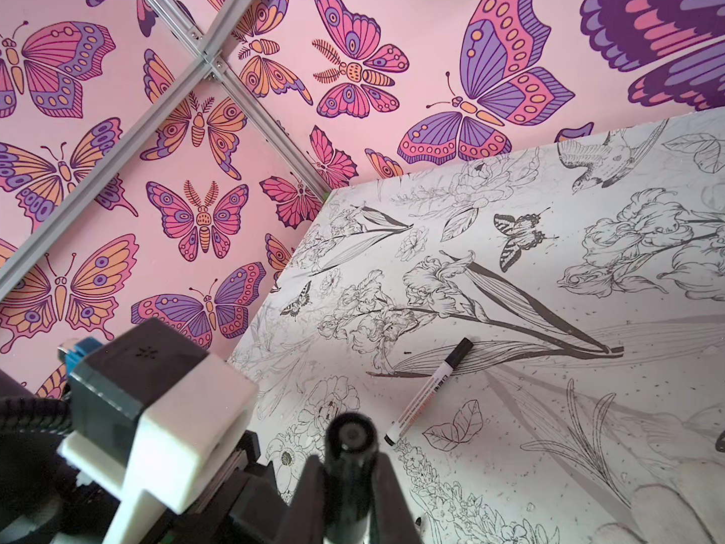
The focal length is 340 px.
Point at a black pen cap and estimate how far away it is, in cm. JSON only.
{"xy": [351, 434], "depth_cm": 7.8}
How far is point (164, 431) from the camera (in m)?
0.088
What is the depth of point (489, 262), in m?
0.425
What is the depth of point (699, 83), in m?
0.350
